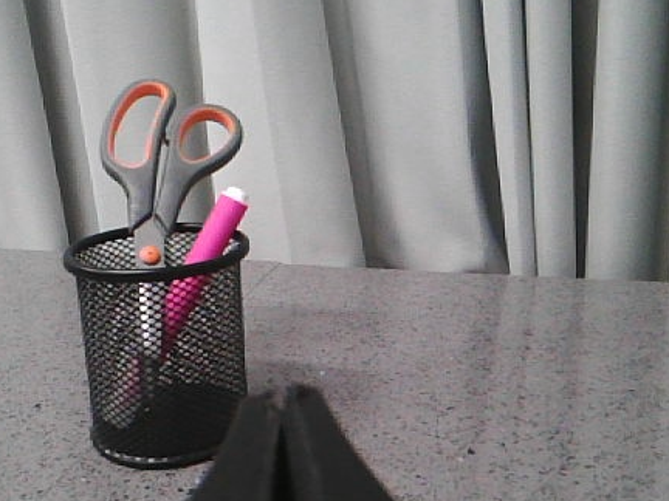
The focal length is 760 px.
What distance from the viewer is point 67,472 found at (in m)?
0.356

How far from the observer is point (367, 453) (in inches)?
14.42

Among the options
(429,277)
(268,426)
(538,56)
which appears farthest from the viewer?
(429,277)

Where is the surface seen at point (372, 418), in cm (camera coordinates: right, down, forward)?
(2.0, 8.7, 39.8)

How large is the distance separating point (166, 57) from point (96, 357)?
0.365 m

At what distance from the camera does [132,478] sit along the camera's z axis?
0.353 metres

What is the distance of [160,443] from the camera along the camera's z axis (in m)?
0.363

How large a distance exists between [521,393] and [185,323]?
189mm

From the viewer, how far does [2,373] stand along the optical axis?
46.1 centimetres

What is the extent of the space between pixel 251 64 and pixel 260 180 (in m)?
0.097

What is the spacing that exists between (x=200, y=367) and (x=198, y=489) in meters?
0.284

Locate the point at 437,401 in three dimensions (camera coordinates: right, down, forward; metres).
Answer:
(0.055, 0.081, 0.414)

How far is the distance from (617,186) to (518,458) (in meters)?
0.290

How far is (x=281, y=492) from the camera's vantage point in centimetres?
8.8

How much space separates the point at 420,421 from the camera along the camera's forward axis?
39.5 cm

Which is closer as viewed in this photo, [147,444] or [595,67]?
[147,444]

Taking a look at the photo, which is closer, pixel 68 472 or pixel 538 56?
pixel 68 472

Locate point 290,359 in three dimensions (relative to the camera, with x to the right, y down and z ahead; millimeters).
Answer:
(-28, 68, 471)

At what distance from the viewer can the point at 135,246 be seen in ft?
1.312

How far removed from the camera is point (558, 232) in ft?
1.954

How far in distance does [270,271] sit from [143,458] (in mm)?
285

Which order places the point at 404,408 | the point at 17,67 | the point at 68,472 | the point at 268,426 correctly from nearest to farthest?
the point at 268,426 < the point at 68,472 < the point at 404,408 < the point at 17,67

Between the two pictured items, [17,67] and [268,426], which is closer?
[268,426]
